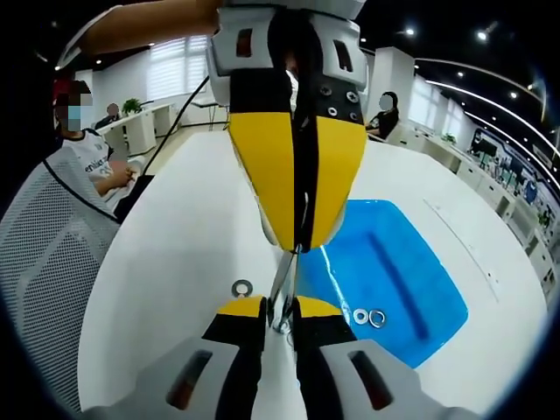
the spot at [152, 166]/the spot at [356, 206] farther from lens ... the spot at [152, 166]
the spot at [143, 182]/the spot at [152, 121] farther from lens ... the spot at [152, 121]
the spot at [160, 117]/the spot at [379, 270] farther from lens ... the spot at [160, 117]
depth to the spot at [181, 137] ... 3.1m
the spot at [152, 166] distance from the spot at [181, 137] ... 1.4m
